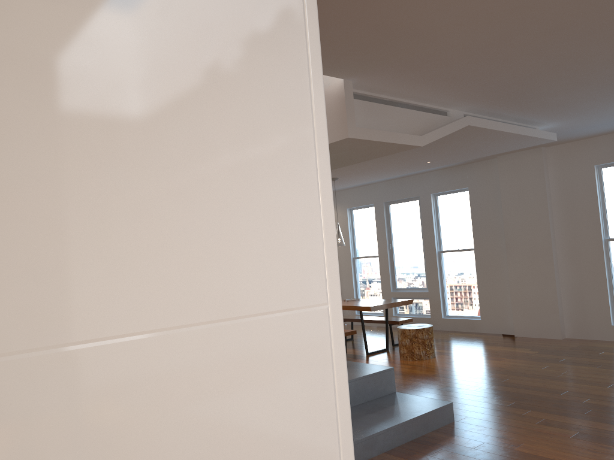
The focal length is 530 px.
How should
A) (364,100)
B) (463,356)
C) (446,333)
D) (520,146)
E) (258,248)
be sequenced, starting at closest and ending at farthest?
(258,248)
(364,100)
(520,146)
(463,356)
(446,333)

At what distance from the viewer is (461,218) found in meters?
8.80

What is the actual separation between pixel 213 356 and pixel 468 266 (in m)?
8.44

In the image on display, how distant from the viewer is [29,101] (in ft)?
2.00

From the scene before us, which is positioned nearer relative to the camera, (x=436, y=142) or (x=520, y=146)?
(x=436, y=142)

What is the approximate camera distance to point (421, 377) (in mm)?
5822

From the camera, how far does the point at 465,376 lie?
5722mm

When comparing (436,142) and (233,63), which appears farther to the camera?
(436,142)

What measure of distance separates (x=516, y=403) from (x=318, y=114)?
14.6ft

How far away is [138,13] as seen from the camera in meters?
0.70

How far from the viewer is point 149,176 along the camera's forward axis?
2.28 ft

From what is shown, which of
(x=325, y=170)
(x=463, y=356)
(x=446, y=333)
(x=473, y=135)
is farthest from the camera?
(x=446, y=333)

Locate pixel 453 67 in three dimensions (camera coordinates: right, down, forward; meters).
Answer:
(1.07, -1.19, 3.88)

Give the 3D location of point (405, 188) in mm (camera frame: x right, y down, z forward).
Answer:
(1761, -738, 9553)

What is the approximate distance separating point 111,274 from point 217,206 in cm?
18

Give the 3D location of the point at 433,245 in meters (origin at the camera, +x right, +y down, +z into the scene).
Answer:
(2.16, 0.26, 9.12)

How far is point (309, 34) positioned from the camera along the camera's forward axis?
2.96 feet

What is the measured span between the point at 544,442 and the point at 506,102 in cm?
297

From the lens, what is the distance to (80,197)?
635 millimetres

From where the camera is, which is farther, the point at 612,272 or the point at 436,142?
the point at 612,272

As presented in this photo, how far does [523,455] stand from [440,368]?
2.73 meters

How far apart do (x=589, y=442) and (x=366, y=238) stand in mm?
7005

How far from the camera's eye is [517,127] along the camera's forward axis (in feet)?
18.3
